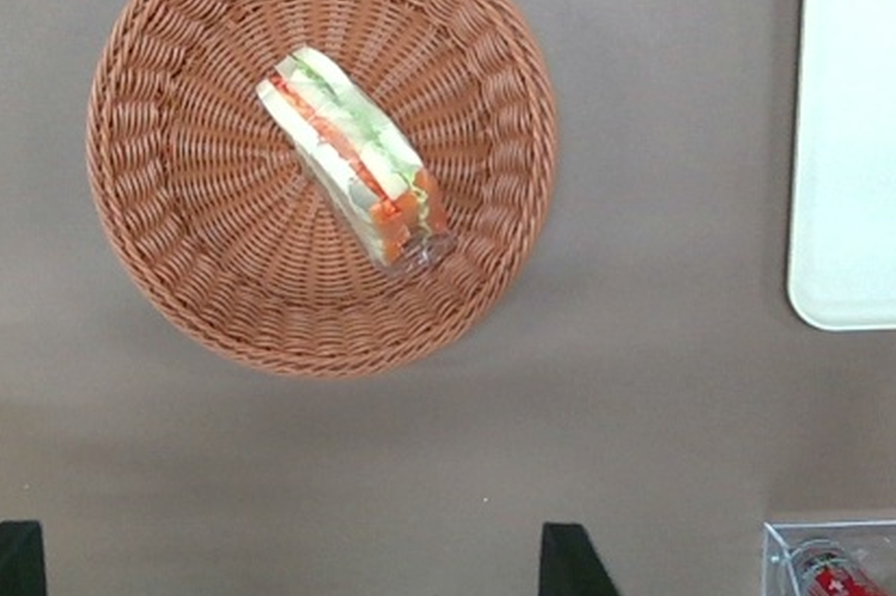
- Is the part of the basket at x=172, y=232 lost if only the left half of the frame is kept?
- No.
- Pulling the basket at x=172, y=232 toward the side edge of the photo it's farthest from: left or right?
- Right.
